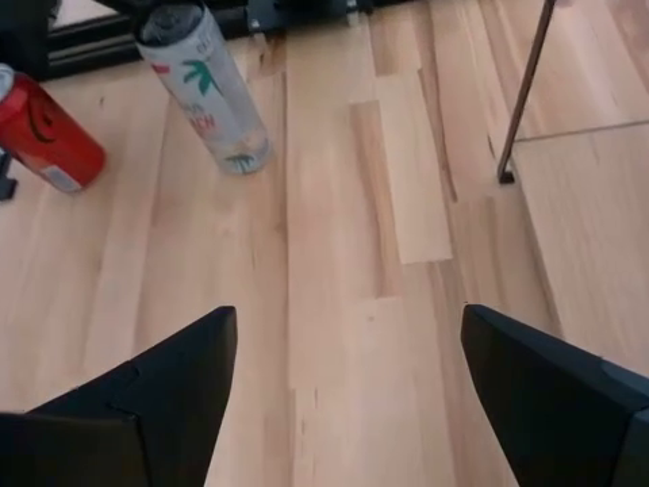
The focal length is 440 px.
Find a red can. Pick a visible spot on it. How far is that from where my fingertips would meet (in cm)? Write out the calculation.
Where the fingertips would meet: at (356, 321), depth ≈ 10.9 cm
Red can: at (20, 119), depth ≈ 38.4 cm
Ahead = object depth - fingertip depth = 38.4 - 10.9 = 27.5 cm
Right of the fingertips ≈ -27.1 cm
Down from the fingertips ≈ -13.1 cm
Straight-line distance = √(ahead² + right² + down²) = √(27.5² + (-27.1)² + (-13.1)²) = 40.8 cm
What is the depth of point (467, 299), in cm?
33.2
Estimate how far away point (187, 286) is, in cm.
38.9
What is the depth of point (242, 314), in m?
0.366
